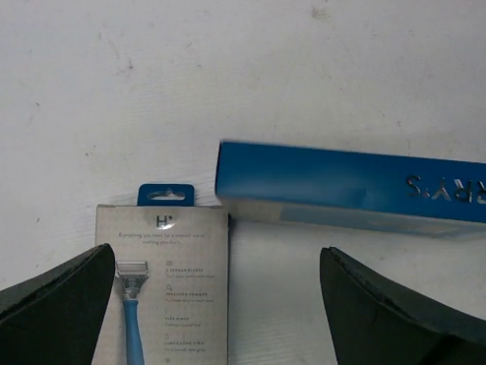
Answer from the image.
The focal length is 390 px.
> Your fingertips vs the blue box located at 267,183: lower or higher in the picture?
The fingertips are lower in the picture.
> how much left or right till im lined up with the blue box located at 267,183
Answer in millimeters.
Close to 25 millimeters right.
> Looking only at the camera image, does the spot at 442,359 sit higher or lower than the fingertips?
The spot at 442,359 is lower in the camera image.
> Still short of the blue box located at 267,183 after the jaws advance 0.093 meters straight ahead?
No.
